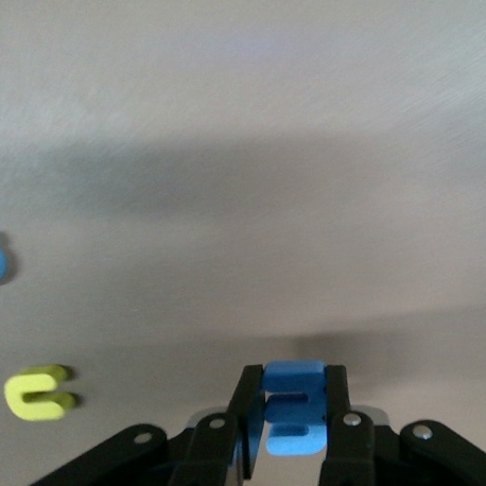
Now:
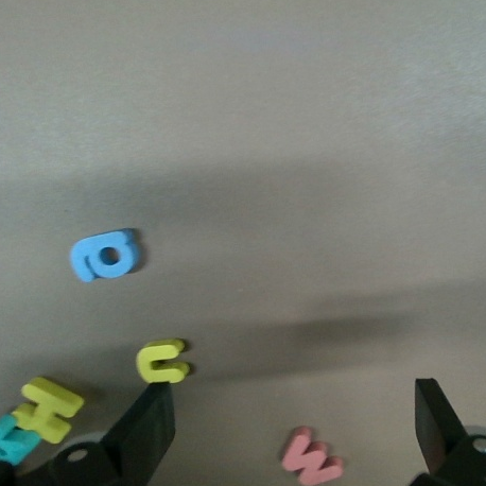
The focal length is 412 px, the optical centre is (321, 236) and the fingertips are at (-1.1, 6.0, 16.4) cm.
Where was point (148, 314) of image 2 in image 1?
[20, 335]
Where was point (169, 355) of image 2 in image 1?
[46, 387]
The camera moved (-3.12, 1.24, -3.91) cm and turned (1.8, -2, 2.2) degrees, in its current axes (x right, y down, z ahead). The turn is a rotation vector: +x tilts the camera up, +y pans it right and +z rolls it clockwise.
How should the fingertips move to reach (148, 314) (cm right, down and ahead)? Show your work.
Match in image 1: (20, 335)
Lens distortion: small
Without the rotation = (20, 335) rotated by (-1.8, 2, -2.2) degrees = (43, 357)
Disparity in x = 43 − 148 = -105 px
Pixels from centre = 43 − 321 = -278 px
Depth = (focal length × move right − pixels from centre × move ahead) / disparity = (412 × (-3.12) − (-278) × (-3.91)) / (-105) = (-1285.44 − 1086.98) / (-105) = -2372.42 / (-105) = 22.6 cm
Right of the camera = (x − centre x) × depth / focal length = (148 − 321) × 22.6 / 412 = -9.5 cm
Down from the camera = (y − centre y) × depth / focal length = (314 − 236) × 22.6 / 412 = 4.3 cm
From the fingertips = (right, down, depth) − fingertips = (-9.5, 4.3, 22.6) − (-1.1, 6.0, 16.4) = (-8.4, -1.7, 6.2) cm
Between the fingers? no
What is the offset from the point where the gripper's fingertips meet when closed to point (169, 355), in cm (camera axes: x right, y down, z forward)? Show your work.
Match in image 1: (46, 387)
Lens distortion: small
Without the rotation = (46, 387) rotated by (-1.8, 2, -2.2) degrees = (69, 408)
Disparity in x = 69 − 169 = -100 px
Pixels from centre = 69 − 321 = -252 px
Depth = (focal length × move right − pixels from centre × move ahead) / disparity = (412 × (-3.12) − (-252) × (-3.91)) / (-100) = (-1285.44 − 985.32) / (-100) = -2270.76 / (-100) = 22.7 cm
Right of the camera = (x − centre x) × depth / focal length = (169 − 321) × 22.7 / 412 = -8.4 cm
Down from the camera = (y − centre y) × depth / focal length = (355 − 236) × 22.7 / 412 = 6.6 cm
From the fingertips = (right, down, depth) − fingertips = (-8.4, 6.6, 22.7) − (-1.1, 6.0, 16.4) = (-7.3, 0.6, 6.3) cm
Between the fingers? no
